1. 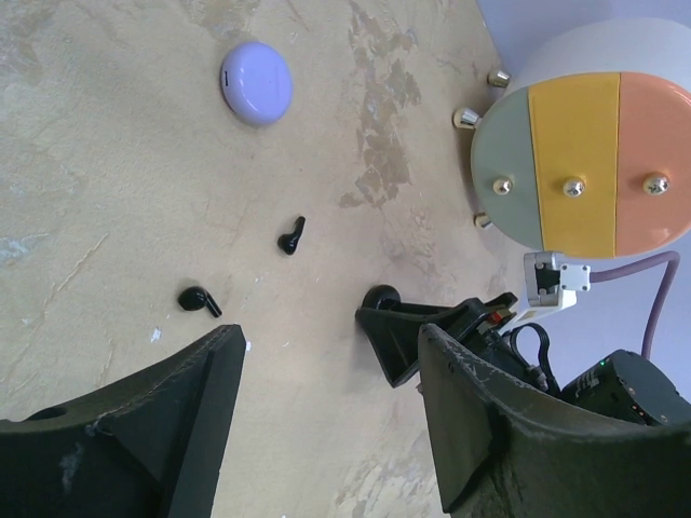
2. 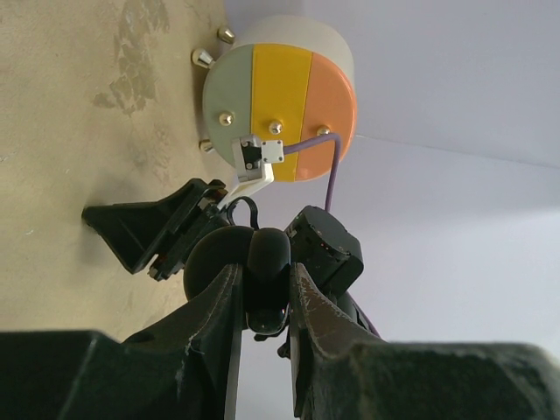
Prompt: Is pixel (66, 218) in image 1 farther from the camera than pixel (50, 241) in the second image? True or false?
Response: False

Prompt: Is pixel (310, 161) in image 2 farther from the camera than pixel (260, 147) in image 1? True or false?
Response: True

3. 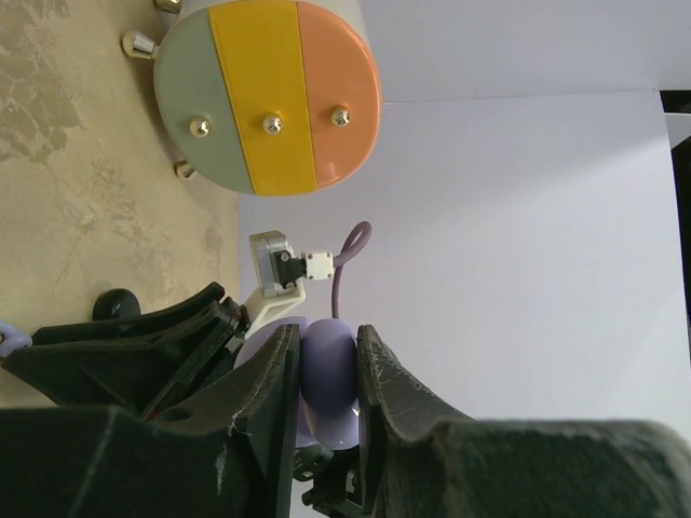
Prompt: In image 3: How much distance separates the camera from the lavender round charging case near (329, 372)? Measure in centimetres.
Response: 13.5 centimeters

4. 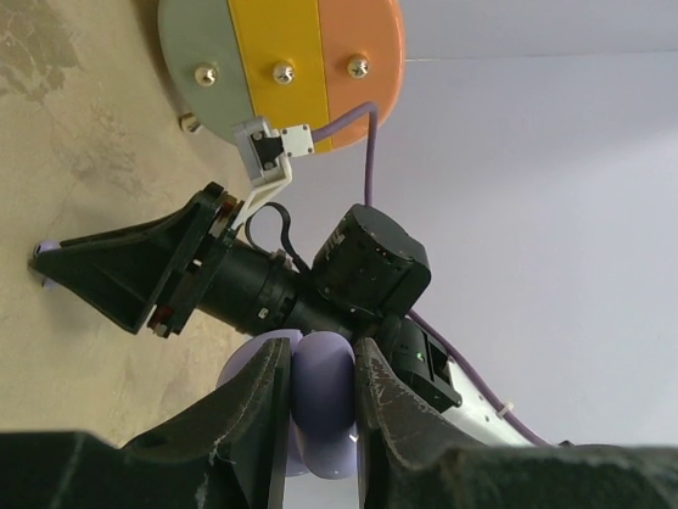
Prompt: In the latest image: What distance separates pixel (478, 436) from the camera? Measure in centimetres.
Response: 35.2 centimeters

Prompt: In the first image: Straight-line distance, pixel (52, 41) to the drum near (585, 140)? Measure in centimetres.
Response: 44.0 centimeters

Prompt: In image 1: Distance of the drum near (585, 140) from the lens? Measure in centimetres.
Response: 42.2 centimeters

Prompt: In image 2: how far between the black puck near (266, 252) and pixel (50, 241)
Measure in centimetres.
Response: 23.5 centimeters

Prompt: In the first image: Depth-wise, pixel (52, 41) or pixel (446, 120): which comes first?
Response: Pixel (52, 41)

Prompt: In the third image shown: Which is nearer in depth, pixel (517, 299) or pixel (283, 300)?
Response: Pixel (283, 300)

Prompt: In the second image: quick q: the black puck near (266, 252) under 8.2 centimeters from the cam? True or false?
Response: False

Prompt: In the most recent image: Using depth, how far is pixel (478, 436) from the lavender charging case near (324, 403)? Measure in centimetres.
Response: 26.3 centimeters

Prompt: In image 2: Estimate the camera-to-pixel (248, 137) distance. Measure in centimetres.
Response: 29.7 centimeters

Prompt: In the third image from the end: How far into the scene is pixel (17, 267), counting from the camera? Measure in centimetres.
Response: 25.3 centimeters

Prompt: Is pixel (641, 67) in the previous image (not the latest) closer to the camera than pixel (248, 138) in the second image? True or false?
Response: False

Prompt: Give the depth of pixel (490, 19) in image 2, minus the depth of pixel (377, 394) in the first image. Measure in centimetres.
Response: 10.8 centimeters

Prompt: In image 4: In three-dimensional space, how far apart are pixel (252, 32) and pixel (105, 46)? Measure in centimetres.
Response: 12.8 centimeters

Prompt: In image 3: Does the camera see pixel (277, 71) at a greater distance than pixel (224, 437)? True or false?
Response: True

